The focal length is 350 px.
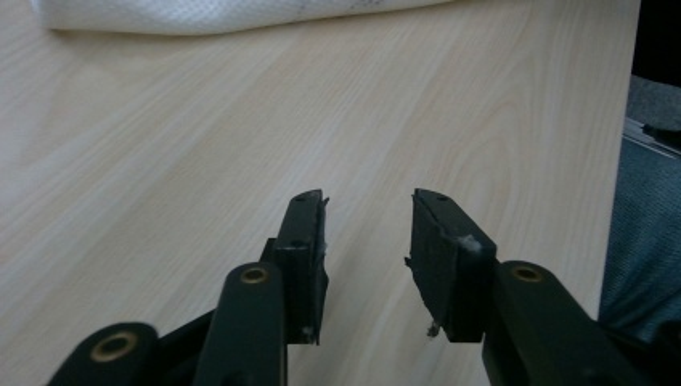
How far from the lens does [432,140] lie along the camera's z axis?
0.181m

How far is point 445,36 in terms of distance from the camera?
8.76 inches

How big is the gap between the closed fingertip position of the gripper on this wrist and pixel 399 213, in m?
0.048

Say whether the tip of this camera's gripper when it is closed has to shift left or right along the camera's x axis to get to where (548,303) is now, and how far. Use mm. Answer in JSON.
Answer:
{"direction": "right", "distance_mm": 27}

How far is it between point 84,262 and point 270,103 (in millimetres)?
107

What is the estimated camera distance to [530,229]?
163 mm

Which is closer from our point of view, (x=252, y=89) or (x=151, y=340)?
(x=151, y=340)

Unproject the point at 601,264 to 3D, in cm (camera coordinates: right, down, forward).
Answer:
(11.9, 3.3, 15.8)

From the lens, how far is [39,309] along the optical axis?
0.122m

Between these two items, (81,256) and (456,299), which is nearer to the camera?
(456,299)

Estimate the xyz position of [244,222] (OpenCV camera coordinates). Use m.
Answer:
(-0.040, 0.012, 0.147)

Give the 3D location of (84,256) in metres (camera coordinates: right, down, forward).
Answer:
(-0.098, 0.024, 0.133)

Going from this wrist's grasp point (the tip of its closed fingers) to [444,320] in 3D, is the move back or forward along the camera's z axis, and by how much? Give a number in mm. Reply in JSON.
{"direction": "back", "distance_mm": 36}

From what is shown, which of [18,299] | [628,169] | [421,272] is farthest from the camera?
[628,169]

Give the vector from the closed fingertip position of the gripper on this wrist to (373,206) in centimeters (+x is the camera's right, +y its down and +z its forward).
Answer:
(0.5, -0.1, 4.5)

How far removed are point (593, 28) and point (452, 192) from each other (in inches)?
7.73

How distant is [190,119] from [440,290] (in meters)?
0.144

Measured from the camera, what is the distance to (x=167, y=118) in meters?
0.168

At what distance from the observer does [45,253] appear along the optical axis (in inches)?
5.18

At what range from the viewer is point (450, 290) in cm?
7.4

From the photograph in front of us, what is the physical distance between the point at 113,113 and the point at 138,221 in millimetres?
61

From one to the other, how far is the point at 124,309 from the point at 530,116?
0.217 metres

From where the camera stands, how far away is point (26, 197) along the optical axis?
0.141 m

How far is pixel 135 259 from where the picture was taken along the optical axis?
0.135 metres

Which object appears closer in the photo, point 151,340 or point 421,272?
point 151,340

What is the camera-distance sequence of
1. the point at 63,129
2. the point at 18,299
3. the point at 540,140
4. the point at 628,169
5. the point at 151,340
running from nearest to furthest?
the point at 151,340 < the point at 18,299 < the point at 63,129 < the point at 540,140 < the point at 628,169

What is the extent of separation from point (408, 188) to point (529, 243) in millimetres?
60
